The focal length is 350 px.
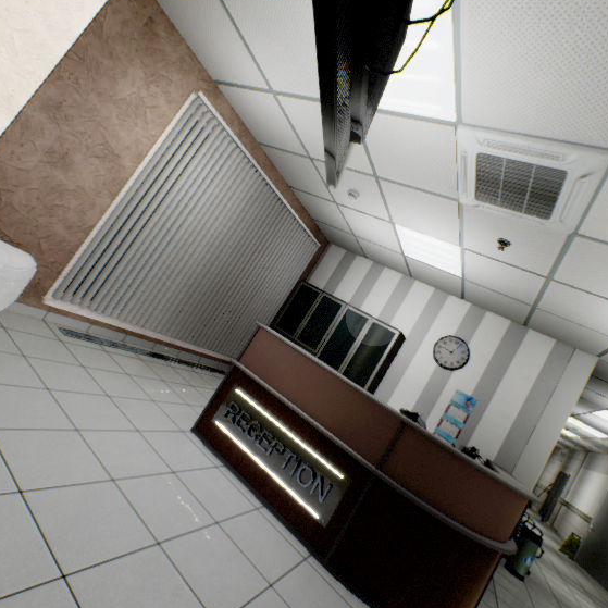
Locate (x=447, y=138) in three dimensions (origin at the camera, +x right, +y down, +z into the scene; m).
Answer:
(1.17, -1.35, 2.75)

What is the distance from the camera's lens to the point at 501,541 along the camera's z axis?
8.74 ft

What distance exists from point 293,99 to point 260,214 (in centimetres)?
213

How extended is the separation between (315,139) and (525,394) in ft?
15.6

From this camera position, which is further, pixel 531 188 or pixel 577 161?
pixel 531 188

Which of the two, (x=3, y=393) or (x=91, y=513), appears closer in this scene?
(x=91, y=513)

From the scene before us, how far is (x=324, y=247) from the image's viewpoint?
747 cm

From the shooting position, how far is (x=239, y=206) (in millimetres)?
5095

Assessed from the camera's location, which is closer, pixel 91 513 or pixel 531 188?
pixel 91 513

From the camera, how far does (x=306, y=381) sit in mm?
3048

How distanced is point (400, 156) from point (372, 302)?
366 centimetres

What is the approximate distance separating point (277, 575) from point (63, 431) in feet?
5.36

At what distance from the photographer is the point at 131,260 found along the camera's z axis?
4.25 m

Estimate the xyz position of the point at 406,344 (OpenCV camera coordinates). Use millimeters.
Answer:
(1836, 713, 6148)

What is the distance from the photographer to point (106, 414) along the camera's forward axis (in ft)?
9.18

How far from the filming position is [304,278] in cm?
739

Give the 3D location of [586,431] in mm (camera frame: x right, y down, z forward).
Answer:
(8383, 3760, 10016)

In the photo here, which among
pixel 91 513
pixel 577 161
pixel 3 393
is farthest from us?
pixel 3 393

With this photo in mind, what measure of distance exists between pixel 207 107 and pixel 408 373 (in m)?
4.96

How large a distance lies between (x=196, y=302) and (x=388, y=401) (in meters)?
3.57

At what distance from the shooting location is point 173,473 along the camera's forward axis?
2570mm

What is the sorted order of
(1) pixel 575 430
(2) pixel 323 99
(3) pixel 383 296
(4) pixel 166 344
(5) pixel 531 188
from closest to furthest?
1. (2) pixel 323 99
2. (5) pixel 531 188
3. (4) pixel 166 344
4. (3) pixel 383 296
5. (1) pixel 575 430

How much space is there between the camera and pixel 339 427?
2800 mm
